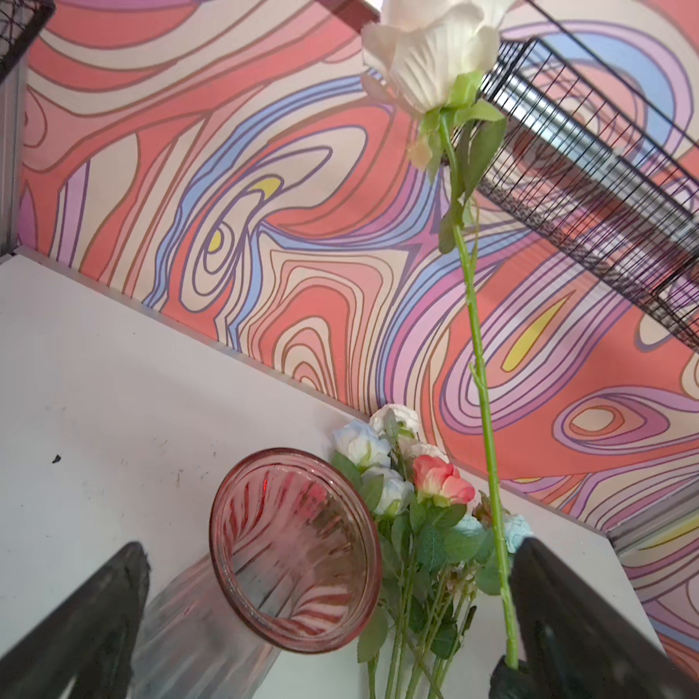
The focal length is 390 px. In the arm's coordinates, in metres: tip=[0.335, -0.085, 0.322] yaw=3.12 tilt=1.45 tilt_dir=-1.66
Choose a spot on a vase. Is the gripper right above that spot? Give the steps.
Vase: pixel (306, 547)
Where the gripper would land: below the image
Error right in the image ~ 0.062 m
Error up in the image ~ 0.084 m
Image right, in the arm's axes = (cos(yaw), sin(yaw)) = (cos(3.12), sin(3.12)) = (-1.000, 0.022)
Image up, in the arm's axes = (-sin(yaw), cos(yaw)) = (-0.022, -1.000)
Move = error right * image right + error up * image up = 0.062 * (-1.000, 0.022) + 0.084 * (-0.022, -1.000) = (-0.064, -0.083) m
Goal = tip + move = (0.335, -0.085) + (-0.064, -0.083) = (0.271, -0.168) m
Length of the move = sqrt((-0.064)**2 + (-0.083)**2) = 0.105 m
Lined up (within 0.02 m)? 0.105 >= 0.02, so no
